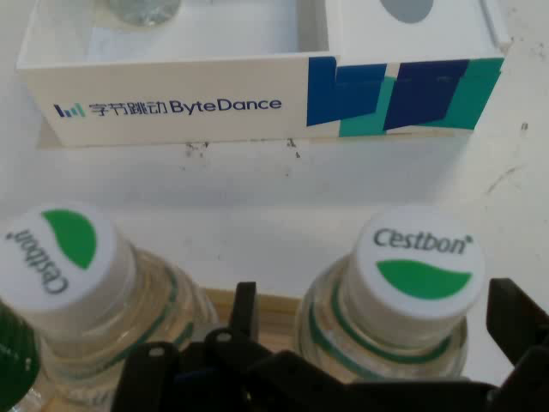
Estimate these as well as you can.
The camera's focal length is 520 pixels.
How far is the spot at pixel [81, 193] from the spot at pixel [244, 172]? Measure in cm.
approximately 11.5 cm
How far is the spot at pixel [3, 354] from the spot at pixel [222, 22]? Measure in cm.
approximately 31.2 cm
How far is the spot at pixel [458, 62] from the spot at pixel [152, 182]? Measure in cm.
approximately 21.5 cm
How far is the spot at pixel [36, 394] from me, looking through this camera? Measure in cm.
approximately 27.4 cm
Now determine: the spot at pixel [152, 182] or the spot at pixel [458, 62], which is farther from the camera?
the spot at pixel [152, 182]
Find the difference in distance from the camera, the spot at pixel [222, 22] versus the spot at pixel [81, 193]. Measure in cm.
approximately 7.7 cm
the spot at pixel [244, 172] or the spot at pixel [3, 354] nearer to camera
the spot at pixel [3, 354]
